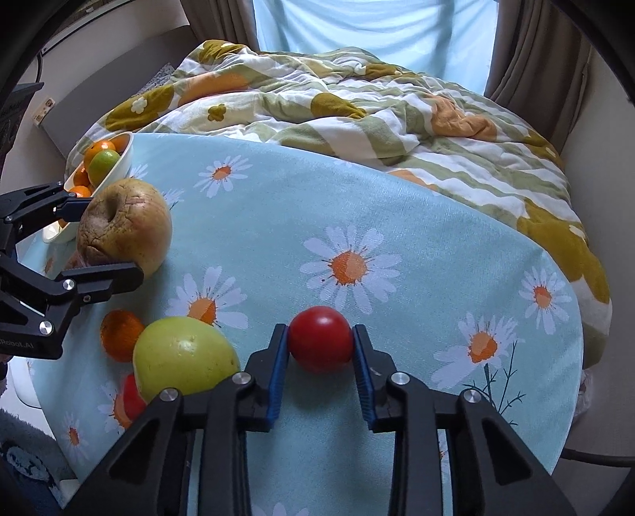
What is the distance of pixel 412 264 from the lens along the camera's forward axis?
14.4 centimetres

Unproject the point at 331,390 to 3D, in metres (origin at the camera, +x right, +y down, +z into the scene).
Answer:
(0.007, 0.062, 0.116)

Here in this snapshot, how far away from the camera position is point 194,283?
0.150 m

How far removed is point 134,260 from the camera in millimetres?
109

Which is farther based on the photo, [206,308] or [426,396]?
[206,308]

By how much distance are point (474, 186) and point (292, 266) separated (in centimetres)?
42.4

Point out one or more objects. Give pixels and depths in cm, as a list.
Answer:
- rumpled striped quilt (337, 99): 49.3 cm
- small red fruit (320, 337): 10.6 cm
- green apple (185, 359): 8.3 cm

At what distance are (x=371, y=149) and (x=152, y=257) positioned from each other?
1.371 ft

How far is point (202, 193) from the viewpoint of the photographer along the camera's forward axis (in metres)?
0.189

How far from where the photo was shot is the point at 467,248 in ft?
0.480

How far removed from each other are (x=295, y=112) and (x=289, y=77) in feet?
0.870

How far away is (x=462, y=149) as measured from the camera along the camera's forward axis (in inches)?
18.77

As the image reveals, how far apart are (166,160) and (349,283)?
256mm

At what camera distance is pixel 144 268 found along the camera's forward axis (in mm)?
117

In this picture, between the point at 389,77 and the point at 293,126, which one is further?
the point at 389,77

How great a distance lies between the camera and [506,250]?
143 mm

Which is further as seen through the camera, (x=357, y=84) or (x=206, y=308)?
(x=357, y=84)

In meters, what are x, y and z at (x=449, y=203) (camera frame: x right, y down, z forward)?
(0.102, -0.052, 0.164)
